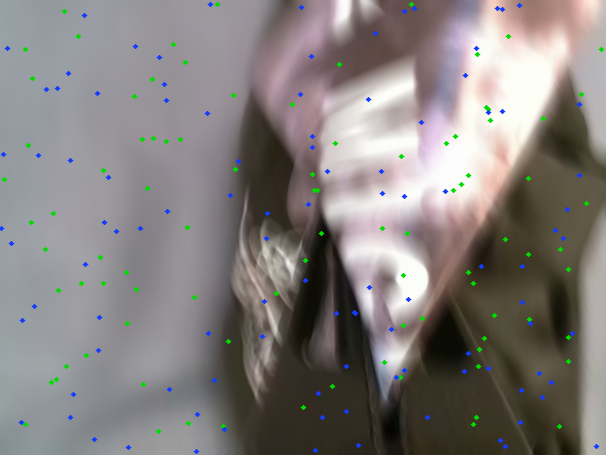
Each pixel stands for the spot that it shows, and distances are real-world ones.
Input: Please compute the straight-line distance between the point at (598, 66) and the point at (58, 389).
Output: 41.2 cm
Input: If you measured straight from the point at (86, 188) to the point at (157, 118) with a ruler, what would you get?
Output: 4.5 cm
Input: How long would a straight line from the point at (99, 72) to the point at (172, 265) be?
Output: 9.3 cm
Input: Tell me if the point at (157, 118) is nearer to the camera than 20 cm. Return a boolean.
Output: false
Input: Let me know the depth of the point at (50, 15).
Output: 21.5 cm
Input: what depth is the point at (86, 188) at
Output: 22.7 cm
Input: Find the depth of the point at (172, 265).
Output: 24.6 cm
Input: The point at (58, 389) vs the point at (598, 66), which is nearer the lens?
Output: the point at (58, 389)
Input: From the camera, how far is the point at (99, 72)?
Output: 22.5 cm
